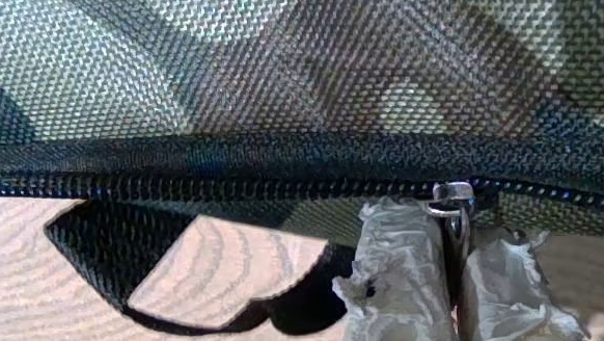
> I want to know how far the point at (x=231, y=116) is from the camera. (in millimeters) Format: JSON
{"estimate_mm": 111}
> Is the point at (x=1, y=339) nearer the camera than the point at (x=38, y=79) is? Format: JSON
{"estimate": false}
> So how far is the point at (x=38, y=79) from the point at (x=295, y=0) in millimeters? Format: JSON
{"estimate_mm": 45}
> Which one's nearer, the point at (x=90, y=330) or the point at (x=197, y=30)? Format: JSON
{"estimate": "point at (x=197, y=30)"}
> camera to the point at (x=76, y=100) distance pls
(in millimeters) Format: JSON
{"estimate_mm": 116}
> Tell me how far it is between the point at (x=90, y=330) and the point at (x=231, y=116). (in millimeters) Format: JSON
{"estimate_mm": 309}
